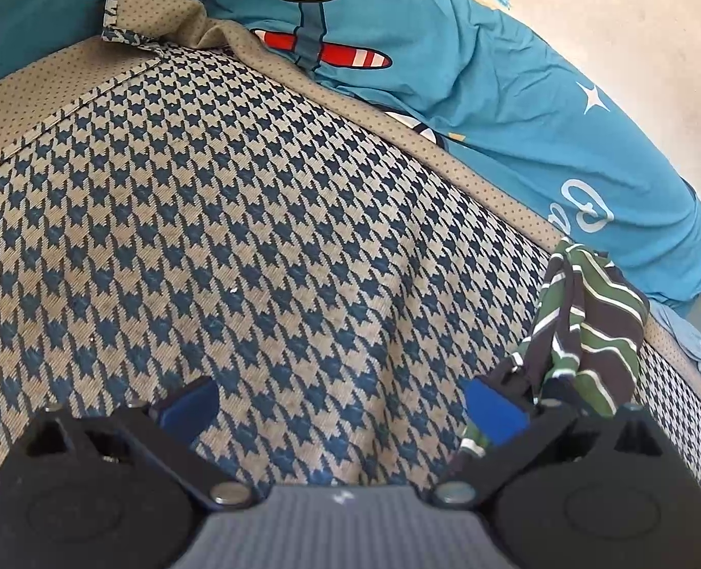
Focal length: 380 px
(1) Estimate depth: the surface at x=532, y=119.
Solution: 35.5 cm.
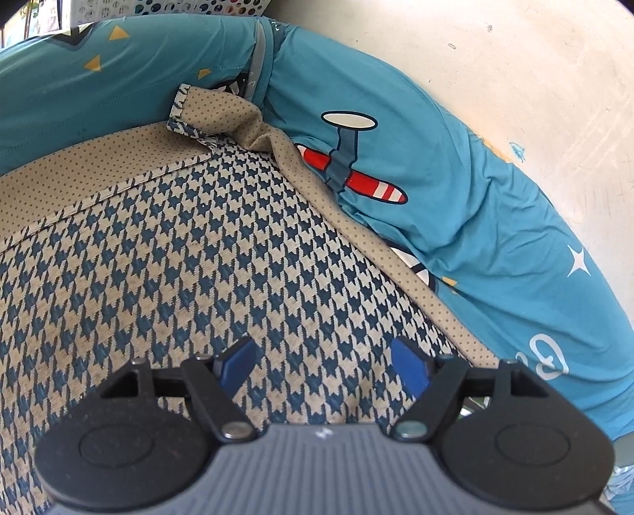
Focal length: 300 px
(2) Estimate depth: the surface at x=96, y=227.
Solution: 21.8 cm.
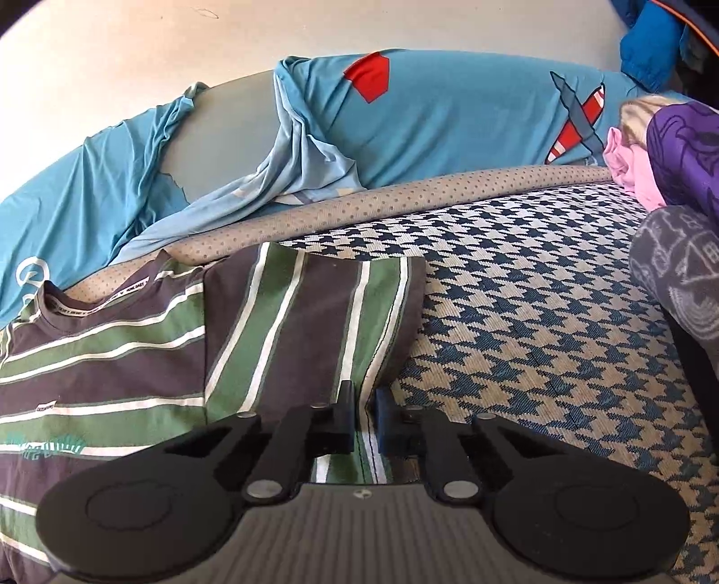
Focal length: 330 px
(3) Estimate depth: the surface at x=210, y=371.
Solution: 19.1 cm.
